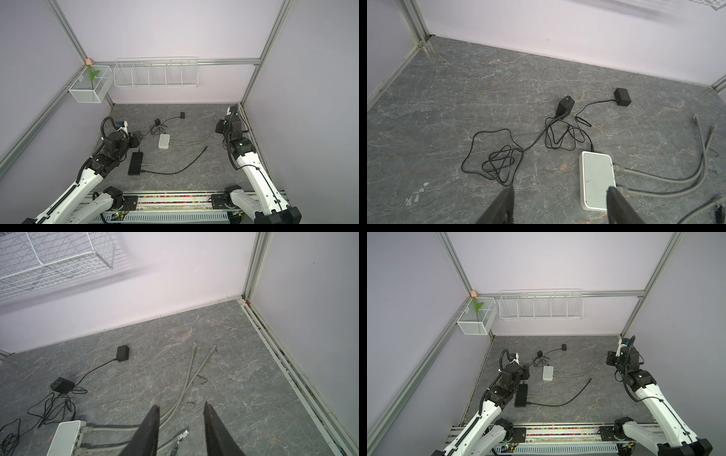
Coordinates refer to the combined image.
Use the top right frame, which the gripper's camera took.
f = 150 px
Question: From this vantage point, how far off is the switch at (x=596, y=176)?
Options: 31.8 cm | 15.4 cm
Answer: 31.8 cm

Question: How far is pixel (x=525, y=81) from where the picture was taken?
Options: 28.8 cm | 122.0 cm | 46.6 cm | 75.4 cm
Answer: 46.6 cm

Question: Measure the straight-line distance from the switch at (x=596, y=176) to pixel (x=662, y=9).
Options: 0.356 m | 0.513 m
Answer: 0.513 m

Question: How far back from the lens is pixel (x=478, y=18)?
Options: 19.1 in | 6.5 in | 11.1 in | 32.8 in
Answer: 19.1 in

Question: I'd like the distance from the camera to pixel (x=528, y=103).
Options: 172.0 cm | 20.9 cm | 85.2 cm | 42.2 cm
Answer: 42.2 cm

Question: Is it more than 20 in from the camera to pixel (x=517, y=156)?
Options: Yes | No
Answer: No

